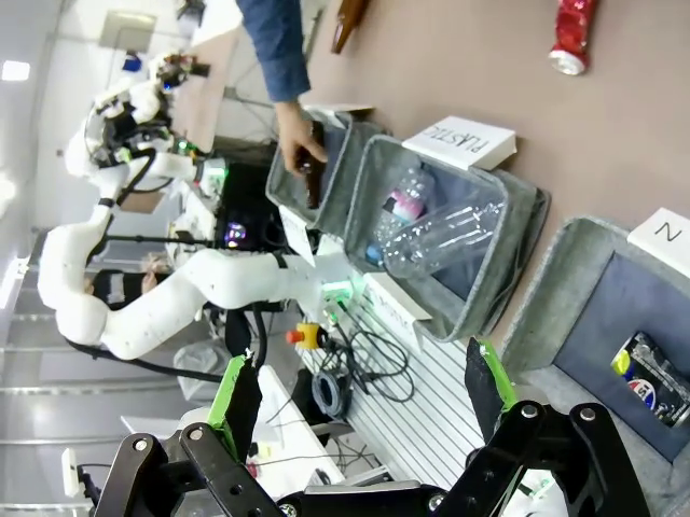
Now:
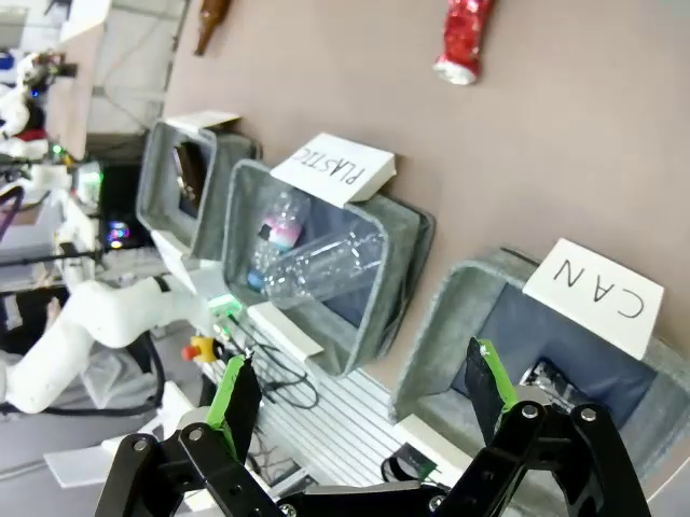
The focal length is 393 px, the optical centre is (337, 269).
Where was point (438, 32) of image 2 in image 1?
[551, 28]
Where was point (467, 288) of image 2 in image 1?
[577, 253]
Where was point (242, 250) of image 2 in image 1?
[364, 224]
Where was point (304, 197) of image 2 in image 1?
[429, 176]
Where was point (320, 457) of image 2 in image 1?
[403, 453]
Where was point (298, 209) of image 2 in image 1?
[422, 187]
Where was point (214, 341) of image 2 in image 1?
[319, 329]
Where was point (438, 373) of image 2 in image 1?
[543, 346]
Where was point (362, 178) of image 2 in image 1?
[486, 148]
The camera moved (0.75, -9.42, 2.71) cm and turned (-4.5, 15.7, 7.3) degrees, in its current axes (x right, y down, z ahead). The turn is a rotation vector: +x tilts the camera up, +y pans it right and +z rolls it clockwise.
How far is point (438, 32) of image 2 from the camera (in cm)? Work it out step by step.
Match in image 1: (551, 28)
Lens distortion: too large to triangulate
Depth by eye ≈ 39.0 cm
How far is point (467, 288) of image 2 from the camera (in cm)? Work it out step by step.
Match in image 1: (577, 253)
Lens distortion: too large to triangulate
Depth by eye ≈ 38.1 cm
